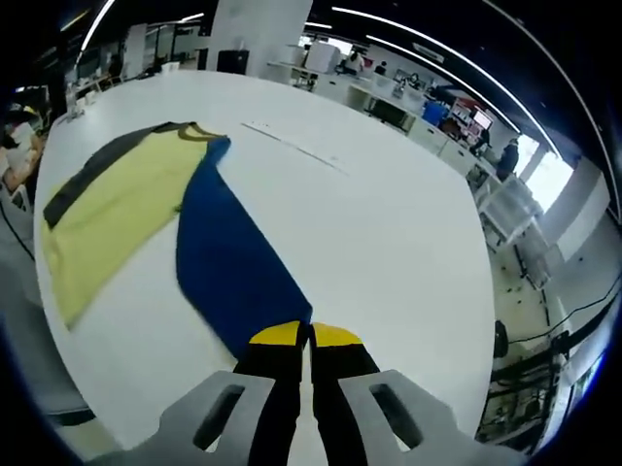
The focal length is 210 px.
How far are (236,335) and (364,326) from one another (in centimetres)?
13.8

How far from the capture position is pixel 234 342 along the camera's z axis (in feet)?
0.542

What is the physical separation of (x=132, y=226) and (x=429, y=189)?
0.643 meters

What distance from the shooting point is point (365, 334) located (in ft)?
0.670

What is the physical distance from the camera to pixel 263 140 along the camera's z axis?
415 millimetres

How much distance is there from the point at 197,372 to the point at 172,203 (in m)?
0.221

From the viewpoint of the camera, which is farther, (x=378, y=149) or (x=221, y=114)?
(x=378, y=149)

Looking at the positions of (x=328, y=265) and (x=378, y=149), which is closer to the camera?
(x=328, y=265)

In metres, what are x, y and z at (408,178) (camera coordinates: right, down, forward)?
(0.269, -0.149, 0.485)

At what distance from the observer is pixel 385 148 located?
1.906ft

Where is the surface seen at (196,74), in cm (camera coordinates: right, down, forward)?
(-71.1, -103.4, 87.8)

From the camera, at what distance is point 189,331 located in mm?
160

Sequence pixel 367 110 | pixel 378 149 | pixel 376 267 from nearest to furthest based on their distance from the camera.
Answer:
pixel 376 267 → pixel 378 149 → pixel 367 110

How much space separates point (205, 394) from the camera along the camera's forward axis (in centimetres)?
4.7

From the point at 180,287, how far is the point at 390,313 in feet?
0.807

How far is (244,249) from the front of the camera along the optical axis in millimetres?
218

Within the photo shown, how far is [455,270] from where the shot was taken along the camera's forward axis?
1.014 feet

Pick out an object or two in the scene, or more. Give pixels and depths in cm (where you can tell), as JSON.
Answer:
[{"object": "table", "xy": [389, 224], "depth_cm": 33.5}, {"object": "blue sleeve", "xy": [228, 252], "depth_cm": 21.5}, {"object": "grey sleeve", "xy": [92, 175]}]
